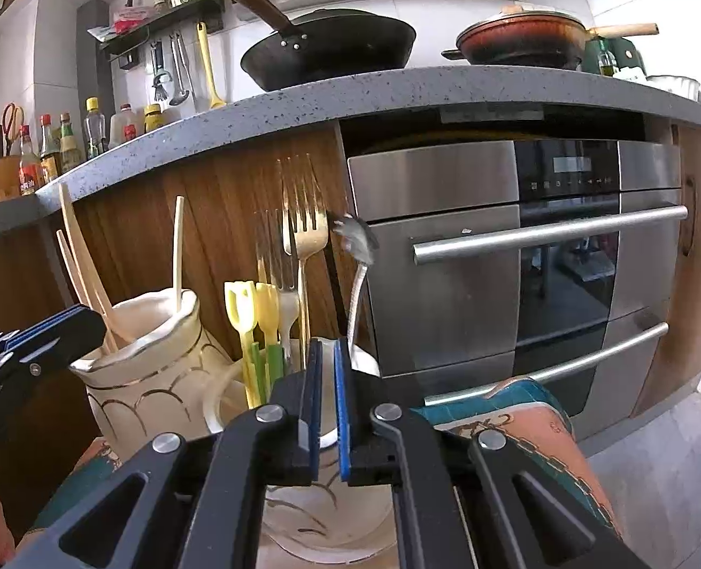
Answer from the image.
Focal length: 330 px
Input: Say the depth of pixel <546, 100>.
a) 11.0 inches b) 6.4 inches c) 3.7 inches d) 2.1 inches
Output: a
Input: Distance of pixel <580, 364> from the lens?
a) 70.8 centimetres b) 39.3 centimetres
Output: b
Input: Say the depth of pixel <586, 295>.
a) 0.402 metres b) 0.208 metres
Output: a
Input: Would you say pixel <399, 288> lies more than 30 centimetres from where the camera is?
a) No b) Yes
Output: b
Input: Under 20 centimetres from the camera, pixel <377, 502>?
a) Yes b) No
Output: a
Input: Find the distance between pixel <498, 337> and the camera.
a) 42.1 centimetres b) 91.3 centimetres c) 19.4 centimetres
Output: a
